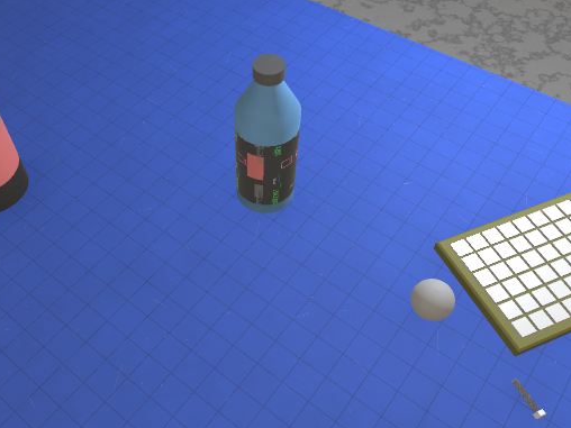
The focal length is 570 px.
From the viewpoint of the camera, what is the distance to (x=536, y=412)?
0.519 m

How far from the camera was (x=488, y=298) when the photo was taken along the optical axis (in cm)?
57.8

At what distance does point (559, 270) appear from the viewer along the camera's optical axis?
1.962 feet

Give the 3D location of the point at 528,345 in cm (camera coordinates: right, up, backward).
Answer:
(21.9, -11.9, -55.1)

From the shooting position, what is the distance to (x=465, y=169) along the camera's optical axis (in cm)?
69.7

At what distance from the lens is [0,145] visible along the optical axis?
57.1 centimetres

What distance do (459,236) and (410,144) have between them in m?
0.148

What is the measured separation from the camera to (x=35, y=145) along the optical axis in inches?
27.15

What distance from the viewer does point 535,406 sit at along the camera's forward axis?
0.523 m

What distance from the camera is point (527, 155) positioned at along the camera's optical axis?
2.345 feet

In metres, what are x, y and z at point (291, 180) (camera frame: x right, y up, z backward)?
(0.006, 0.037, -0.623)

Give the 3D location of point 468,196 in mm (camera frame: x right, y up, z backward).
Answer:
(203, 21, -673)

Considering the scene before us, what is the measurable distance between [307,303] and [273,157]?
0.489ft

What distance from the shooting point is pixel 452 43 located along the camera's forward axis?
78.92 inches
